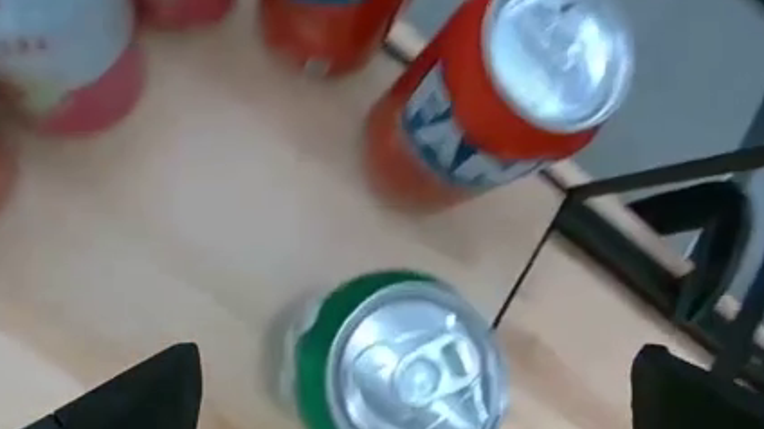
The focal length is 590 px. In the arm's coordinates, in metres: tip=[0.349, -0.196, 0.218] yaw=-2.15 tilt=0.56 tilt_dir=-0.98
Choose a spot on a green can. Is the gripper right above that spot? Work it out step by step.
Green can: pixel (395, 375)
Going straight down, the gripper lands at: (338, 367)
Offset right in the image ≈ 0.017 m
Offset up in the image ≈ -0.002 m
Image right, in the arm's axes = (cos(yaw), sin(yaw)) = (cos(-2.15), sin(-2.15)) = (-0.547, -0.837)
Image up, in the arm's axes = (-sin(yaw), cos(yaw)) = (0.837, -0.547)
Move = offset right · image right + offset up · image up = 0.017 · (-0.547, -0.837) + (-0.002) · (0.837, -0.547) = (-0.011, -0.013) m
Target = tip + move = (0.349, -0.196) + (-0.011, -0.013) = (0.338, -0.209) m
Length of the move = √((-0.011)² + (-0.013)²) = 0.017 m
Lined up (within 0.02 m)? 0.017 < 0.02, so yes
